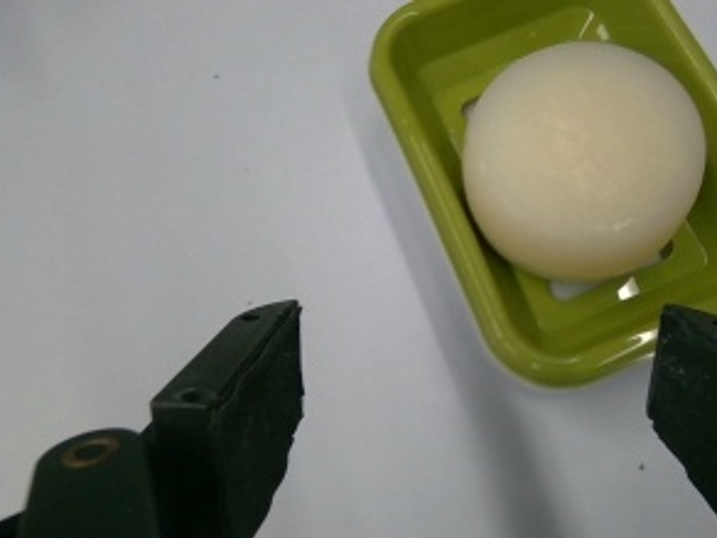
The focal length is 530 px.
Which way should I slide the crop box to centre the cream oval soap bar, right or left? right
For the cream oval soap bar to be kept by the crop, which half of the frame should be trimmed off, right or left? left
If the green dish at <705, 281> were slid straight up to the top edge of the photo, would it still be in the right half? yes
